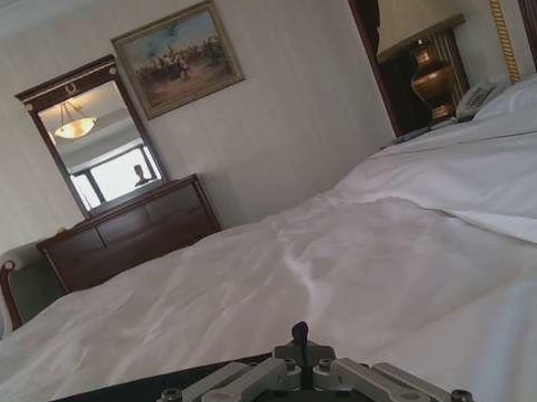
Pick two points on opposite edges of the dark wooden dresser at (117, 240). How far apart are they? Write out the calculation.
Real size ≈ 113.6 cm
Opposite edges: (54, 270), (208, 200)
Size in pixels = √((208 − 54)² + (270 − 200)²) = 169 px
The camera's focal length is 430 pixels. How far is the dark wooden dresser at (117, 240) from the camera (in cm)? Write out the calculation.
Depth = focal length × real size / size in pixels = 430 × 113.6 / 169 = 289.0 cm
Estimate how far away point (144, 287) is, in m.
1.07
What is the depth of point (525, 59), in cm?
182.5
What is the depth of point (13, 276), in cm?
267.7
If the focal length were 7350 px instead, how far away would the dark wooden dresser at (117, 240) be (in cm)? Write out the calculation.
Depth = focal length × real size / size in pixels = 7350 × 113.6 / 169 = 4940.6 cm
